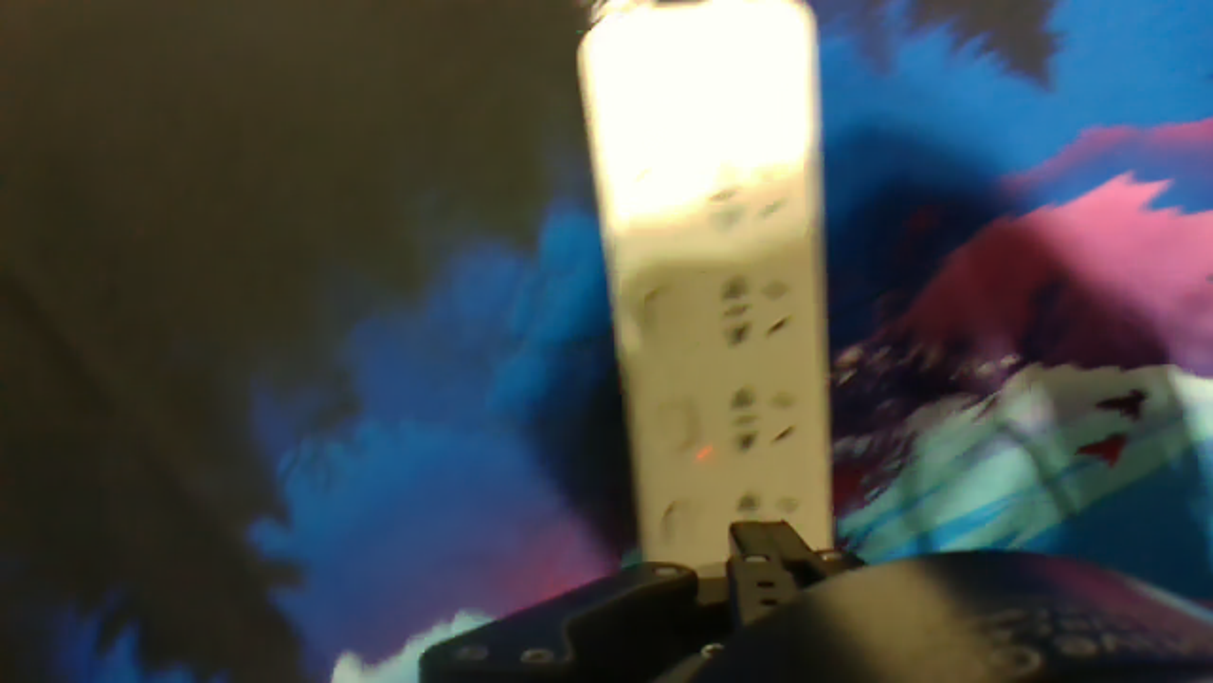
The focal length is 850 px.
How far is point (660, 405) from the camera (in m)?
0.310
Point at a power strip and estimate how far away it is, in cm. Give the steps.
Pixel: (696, 67)
Edge pixels: (611, 287), (823, 278)
Apparent span = sqrt((823 - 611)^2 + (287 - 278)^2) = 212 px
Physical span: about 7.4 cm
Distance from the camera = focal length * physical span / apparent span = 850 * 7.4 / 212 = 29.7 cm
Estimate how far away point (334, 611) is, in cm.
36.5
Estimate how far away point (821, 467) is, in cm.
31.7
